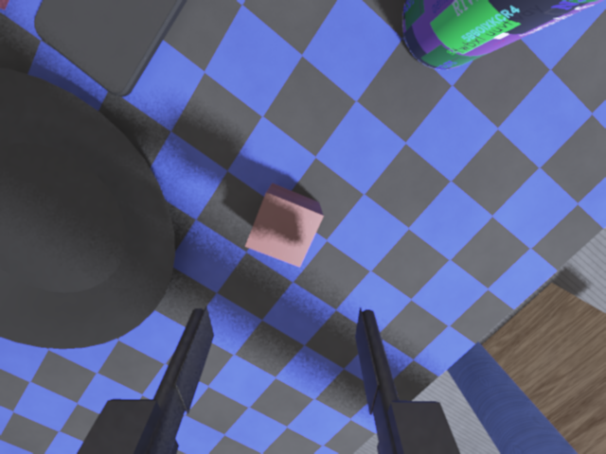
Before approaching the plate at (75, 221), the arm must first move 18.2 cm to the left and 0.3 cm up.
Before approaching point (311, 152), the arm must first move 1.7 cm to the right and 5.6 cm up.
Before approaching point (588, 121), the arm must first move 23.4 cm to the right and 7.9 cm up.
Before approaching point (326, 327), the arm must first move 3.3 cm to the right and 10.7 cm down.
